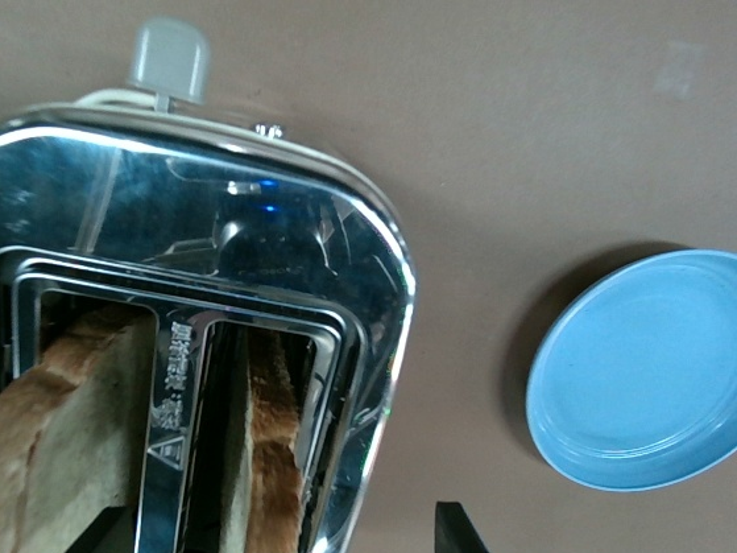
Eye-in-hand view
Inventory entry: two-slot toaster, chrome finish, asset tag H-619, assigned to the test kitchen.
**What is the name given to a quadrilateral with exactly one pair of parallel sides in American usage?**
Such a quadrilateral is called a trapezoid.

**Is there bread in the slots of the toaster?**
Yes, there is.

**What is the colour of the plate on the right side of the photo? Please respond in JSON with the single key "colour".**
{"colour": "blue"}

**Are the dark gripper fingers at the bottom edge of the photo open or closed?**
The gripper is open, with its two fingertips set apart.

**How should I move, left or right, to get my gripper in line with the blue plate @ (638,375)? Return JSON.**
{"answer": "right"}

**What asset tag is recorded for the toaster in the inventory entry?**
H-619

